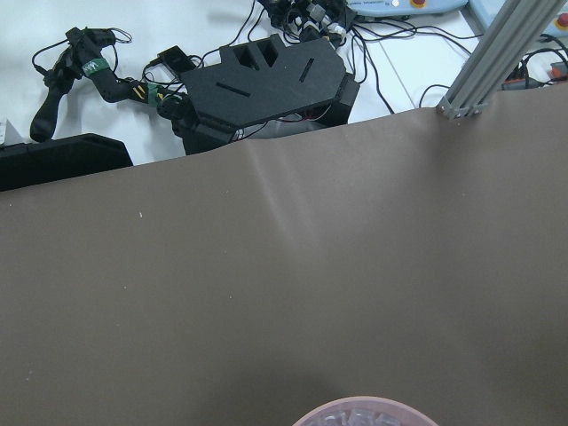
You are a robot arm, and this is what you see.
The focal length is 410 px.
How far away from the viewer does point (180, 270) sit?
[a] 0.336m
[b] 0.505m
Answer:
[b]
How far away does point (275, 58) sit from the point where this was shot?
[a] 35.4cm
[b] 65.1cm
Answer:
[b]
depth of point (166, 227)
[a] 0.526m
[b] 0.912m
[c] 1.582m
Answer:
[a]
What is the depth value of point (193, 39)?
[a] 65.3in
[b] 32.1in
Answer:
[b]
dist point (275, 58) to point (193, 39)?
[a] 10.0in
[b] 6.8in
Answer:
[a]
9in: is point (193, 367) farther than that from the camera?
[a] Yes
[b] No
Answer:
[a]
